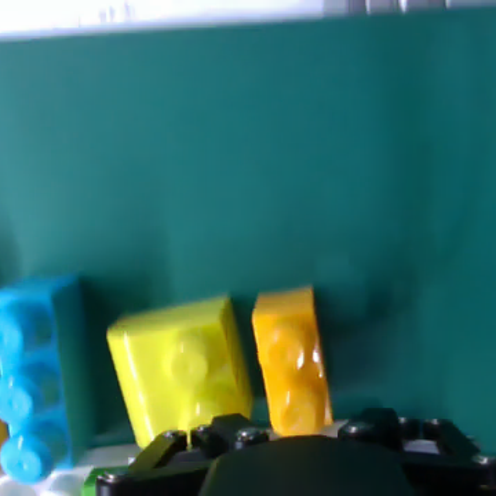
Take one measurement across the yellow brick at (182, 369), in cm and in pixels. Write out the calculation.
Physical span ~ 6.4 cm
Opposite edges: (121, 386), (242, 353)
Span in pixels = sqrt((242 - 121)**2 + (386 - 353)**2) = 125 px
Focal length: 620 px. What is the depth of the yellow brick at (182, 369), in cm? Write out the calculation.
Depth = focal length * physical span / span in pixels = 620 * 6.4 / 125 = 31.7 cm
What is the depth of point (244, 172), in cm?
33.4
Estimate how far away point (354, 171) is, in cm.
33.3
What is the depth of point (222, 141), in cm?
33.1
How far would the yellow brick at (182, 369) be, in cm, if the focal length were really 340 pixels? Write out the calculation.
Depth = focal length * physical span / span in pixels = 340 * 6.4 / 125 = 17.4 cm
